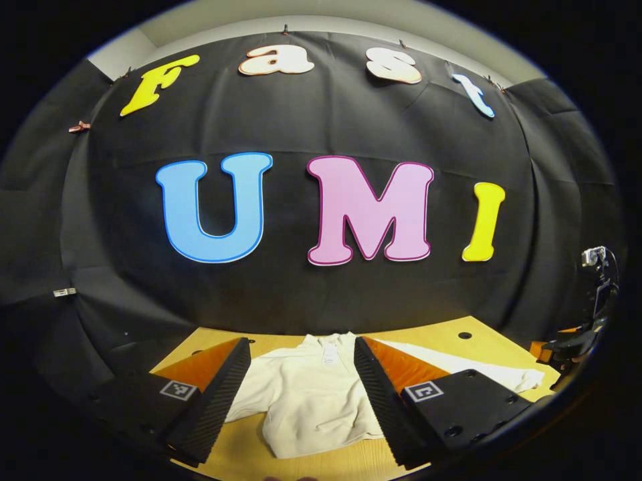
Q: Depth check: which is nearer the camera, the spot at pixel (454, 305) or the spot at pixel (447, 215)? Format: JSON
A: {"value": "spot at pixel (447, 215)"}
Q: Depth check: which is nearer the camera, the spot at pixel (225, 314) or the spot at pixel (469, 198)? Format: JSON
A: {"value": "spot at pixel (469, 198)"}
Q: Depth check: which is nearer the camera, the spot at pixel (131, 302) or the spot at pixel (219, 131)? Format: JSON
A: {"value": "spot at pixel (219, 131)"}
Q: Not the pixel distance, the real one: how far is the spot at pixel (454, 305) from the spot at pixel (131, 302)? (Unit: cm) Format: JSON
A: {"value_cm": 108.0}
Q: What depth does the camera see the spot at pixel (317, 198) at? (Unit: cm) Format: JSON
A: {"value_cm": 45.5}
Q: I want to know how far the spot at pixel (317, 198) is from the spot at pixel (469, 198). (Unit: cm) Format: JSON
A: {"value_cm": 42.1}
